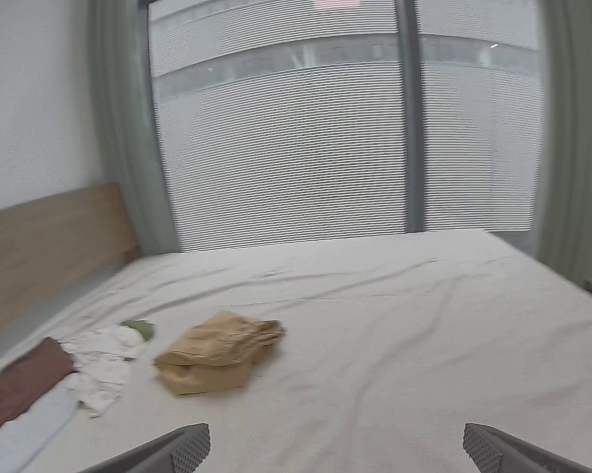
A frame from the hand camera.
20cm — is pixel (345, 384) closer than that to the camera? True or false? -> False.
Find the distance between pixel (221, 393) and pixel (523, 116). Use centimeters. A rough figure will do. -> Roughly 175cm.
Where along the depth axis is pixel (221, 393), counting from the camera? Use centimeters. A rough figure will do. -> Roughly 46cm.
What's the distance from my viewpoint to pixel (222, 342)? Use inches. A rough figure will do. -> Roughly 20in.
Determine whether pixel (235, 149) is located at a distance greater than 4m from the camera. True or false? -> False.
